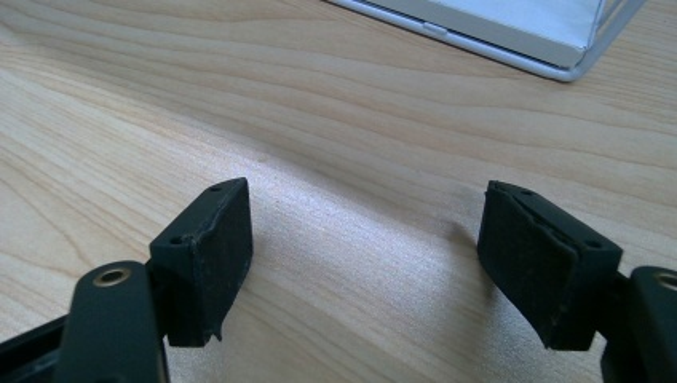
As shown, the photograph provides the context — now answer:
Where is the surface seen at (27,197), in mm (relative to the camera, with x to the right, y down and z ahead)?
(-101, 2, 113)

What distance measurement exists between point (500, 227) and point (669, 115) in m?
0.106

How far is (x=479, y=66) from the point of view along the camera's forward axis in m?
0.142

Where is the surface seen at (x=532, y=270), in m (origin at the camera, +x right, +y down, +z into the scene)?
(0.040, 0.016, 0.071)

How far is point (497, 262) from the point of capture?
8.4 cm

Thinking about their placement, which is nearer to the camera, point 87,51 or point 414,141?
point 414,141

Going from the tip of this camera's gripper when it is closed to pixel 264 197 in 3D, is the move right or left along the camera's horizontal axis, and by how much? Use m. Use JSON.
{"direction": "left", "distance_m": 0.033}

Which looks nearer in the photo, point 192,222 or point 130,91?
point 192,222

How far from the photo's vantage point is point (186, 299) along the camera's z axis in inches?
2.48

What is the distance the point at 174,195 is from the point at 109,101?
5.3 centimetres

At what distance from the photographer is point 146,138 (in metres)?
0.124

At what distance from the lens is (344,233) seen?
0.107 metres

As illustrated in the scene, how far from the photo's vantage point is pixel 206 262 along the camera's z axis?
64 millimetres

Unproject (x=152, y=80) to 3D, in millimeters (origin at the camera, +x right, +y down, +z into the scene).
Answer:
(-74, -44, 137)

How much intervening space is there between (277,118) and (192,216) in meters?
0.067

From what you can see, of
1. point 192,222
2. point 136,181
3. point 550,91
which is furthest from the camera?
point 550,91

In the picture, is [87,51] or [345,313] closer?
[345,313]

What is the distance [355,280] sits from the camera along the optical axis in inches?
3.96

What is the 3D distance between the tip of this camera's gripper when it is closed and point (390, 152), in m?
0.024

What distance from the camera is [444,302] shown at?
9.8cm

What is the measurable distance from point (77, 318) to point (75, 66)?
13.3cm

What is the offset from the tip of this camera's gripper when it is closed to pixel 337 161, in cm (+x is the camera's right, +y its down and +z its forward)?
(-0.9, -1.7, 0.7)

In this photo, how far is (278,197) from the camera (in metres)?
0.113

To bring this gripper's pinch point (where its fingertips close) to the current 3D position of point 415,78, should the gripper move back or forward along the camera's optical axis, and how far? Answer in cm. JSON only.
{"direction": "forward", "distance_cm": 2.6}

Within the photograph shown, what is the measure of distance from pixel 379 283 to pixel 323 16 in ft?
0.397

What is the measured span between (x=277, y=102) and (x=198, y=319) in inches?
3.51

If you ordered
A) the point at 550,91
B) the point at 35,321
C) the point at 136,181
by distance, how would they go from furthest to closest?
1. the point at 550,91
2. the point at 136,181
3. the point at 35,321
